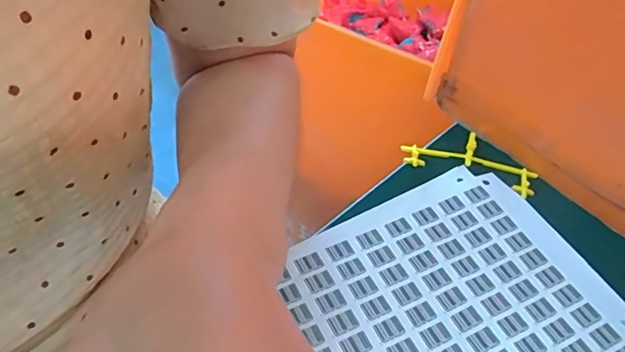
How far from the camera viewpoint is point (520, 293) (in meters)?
0.27

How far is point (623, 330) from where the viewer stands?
10.21 inches

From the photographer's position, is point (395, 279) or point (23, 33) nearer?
point (23, 33)

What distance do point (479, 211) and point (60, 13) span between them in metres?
0.25

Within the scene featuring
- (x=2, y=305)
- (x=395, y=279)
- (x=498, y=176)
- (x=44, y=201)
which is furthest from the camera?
(x=498, y=176)

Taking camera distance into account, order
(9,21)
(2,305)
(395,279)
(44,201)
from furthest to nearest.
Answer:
(395,279) > (2,305) > (44,201) > (9,21)

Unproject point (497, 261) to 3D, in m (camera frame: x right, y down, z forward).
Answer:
(0.107, 0.049, 0.285)

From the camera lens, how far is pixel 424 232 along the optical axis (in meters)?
0.29

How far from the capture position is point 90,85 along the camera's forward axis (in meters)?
0.17

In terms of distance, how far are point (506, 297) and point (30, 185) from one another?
23.5 cm

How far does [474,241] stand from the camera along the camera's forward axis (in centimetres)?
29.4

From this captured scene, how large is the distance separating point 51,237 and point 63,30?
0.338 feet

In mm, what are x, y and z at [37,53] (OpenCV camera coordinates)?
(-83, -37, 149)

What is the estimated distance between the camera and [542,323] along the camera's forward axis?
10.19 inches

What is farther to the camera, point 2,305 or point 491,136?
point 491,136

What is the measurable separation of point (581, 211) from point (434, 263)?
0.11 meters

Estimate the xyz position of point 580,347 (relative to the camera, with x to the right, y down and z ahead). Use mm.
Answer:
(136, 87, 251)

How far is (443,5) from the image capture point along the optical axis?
2.912 feet

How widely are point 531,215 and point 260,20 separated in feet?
0.66

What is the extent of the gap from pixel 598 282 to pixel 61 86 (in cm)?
28.3

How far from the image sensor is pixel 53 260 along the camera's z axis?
226mm

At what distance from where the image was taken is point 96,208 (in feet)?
0.73

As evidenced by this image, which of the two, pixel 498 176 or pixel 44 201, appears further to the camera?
pixel 498 176
